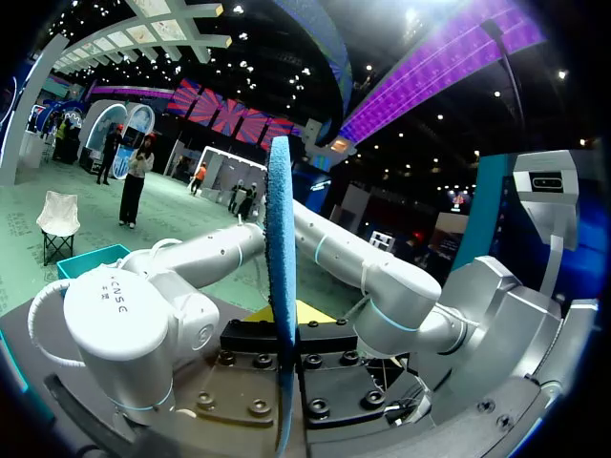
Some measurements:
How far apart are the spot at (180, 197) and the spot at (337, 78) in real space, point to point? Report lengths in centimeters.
569 cm

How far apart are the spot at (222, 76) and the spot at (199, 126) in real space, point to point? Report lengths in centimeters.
212 cm

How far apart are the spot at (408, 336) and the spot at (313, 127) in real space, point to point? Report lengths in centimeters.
718 cm

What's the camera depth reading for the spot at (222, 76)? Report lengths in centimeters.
519 cm

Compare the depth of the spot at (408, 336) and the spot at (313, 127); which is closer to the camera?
the spot at (408, 336)

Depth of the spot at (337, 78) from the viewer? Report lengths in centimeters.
369 cm

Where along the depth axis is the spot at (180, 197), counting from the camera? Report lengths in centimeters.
571 cm

